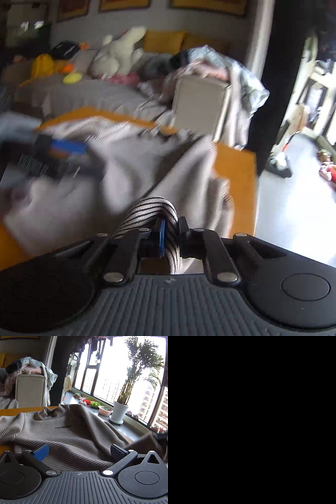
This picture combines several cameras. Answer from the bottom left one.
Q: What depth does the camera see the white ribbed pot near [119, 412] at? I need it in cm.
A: 175.3 cm
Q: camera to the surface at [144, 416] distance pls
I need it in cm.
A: 171.4 cm
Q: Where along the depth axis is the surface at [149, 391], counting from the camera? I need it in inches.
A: 60.0 in
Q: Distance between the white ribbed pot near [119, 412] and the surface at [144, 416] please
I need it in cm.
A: 56.7 cm
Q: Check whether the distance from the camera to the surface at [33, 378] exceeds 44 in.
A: no
